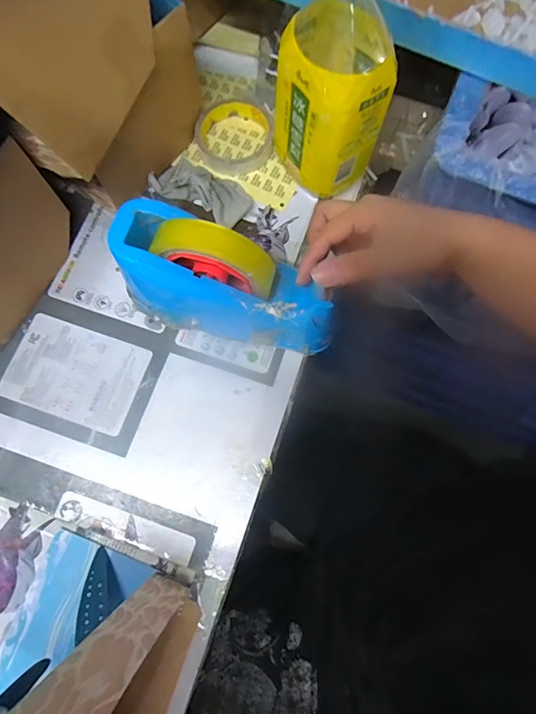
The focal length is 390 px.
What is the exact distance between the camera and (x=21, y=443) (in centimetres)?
37.0

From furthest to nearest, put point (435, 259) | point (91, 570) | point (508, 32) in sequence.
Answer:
point (508, 32) → point (91, 570) → point (435, 259)

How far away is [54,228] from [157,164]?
0.131 metres

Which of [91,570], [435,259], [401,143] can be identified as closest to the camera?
[435,259]

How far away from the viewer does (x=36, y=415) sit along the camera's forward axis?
1.237ft

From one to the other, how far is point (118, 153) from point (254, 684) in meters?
0.582

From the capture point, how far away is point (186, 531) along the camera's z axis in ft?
1.156

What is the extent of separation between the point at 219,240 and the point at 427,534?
0.345 metres

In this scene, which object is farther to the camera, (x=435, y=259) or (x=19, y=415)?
(x=19, y=415)

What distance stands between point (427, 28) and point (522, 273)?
0.235 meters

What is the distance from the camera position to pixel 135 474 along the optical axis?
36.5 cm

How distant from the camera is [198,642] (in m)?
0.334

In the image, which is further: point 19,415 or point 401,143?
point 401,143

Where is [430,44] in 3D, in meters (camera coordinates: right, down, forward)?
(0.145, -0.279, 0.349)

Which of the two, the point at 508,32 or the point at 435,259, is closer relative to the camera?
the point at 435,259

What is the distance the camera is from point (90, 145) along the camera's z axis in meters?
0.320

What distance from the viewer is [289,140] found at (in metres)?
0.395

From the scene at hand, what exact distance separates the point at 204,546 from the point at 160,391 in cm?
14.9

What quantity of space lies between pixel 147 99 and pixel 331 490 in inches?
18.60

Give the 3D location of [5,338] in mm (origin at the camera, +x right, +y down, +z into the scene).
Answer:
(-261, -18, 389)

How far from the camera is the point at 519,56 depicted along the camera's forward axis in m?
0.332

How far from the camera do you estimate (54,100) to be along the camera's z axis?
0.283 metres

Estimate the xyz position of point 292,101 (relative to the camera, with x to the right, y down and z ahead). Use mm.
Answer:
(22, -230, 352)
